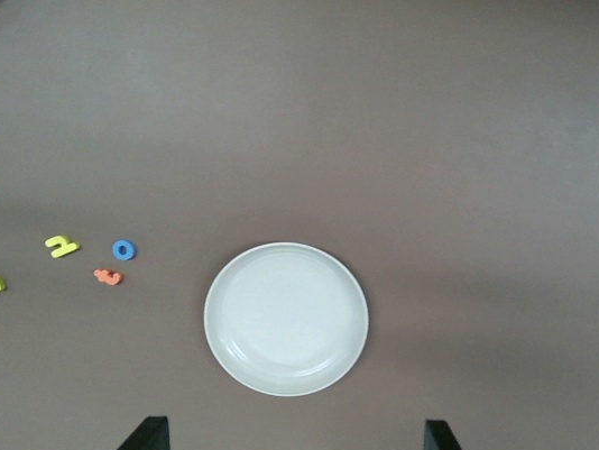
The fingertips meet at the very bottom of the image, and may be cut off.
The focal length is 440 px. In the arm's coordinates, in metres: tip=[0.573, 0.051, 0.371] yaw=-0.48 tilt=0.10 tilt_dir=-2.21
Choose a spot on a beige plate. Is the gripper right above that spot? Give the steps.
Beige plate: at (287, 319)
Spot straight below the gripper: (321, 256)
Offset right in the picture ~ -0.045 m
Offset up in the picture ~ -0.083 m
Picture right, in the arm's axes = (cos(yaw), sin(yaw)) = (cos(-0.48), sin(-0.48)) = (0.887, -0.462)
Picture up, in the arm's axes = (-sin(yaw), cos(yaw)) = (0.462, 0.887)
Move = offset right * picture right + offset up * picture up = -0.045 * (0.887, -0.462) + (-0.083) * (0.462, 0.887) = (-0.078, -0.053) m
New position = tip + move = (0.573, 0.051) + (-0.078, -0.053) = (0.495, -0.002) m
Distance to move = sqrt((-0.078)**2 + (-0.053)**2) = 0.094 m
Lined up (within 0.02 m)? 0.094 >= 0.02, so no
